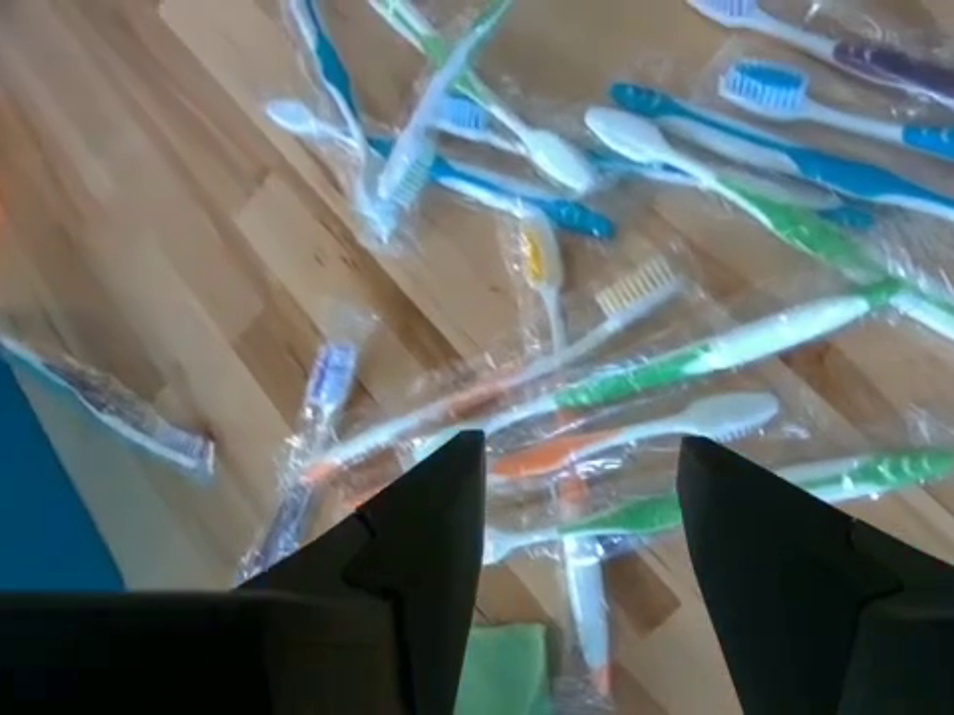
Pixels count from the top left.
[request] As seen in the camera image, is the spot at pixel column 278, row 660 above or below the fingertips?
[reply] Below
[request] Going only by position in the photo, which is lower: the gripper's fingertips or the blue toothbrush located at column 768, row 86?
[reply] The gripper's fingertips
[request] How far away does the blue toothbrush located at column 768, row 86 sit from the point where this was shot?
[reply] ~22.7cm
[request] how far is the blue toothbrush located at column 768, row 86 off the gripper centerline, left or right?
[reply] Right: 7.5cm
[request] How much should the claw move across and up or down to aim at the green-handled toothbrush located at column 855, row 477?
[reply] Right: 9.9cm; down: 5.3cm
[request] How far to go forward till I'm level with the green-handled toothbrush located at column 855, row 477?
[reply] ~9.0cm
